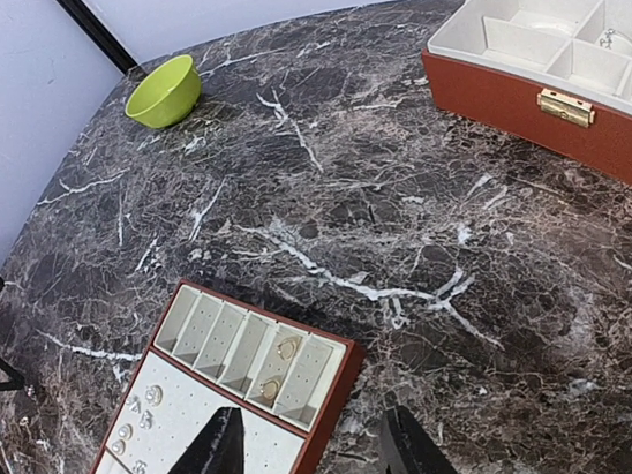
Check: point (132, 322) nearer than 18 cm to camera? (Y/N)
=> N
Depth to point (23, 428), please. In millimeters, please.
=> 325 mm
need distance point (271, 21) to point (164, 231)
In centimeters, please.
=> 39.3 cm
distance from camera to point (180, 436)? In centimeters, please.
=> 22.6 cm
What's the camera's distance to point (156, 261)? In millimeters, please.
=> 358 mm
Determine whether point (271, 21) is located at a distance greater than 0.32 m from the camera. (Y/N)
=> Y
